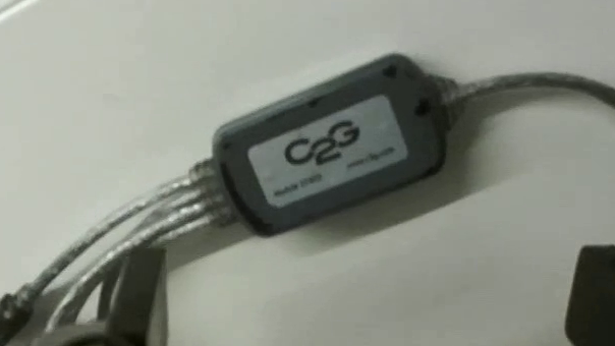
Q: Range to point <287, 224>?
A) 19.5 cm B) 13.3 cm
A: A)
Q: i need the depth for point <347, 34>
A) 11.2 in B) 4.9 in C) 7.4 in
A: C)
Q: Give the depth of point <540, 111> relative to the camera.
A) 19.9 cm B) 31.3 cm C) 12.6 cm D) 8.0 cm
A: A)
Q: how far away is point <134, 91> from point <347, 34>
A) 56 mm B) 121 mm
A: A)
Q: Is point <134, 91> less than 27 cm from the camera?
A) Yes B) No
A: A)
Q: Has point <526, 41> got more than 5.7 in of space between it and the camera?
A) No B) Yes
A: B)
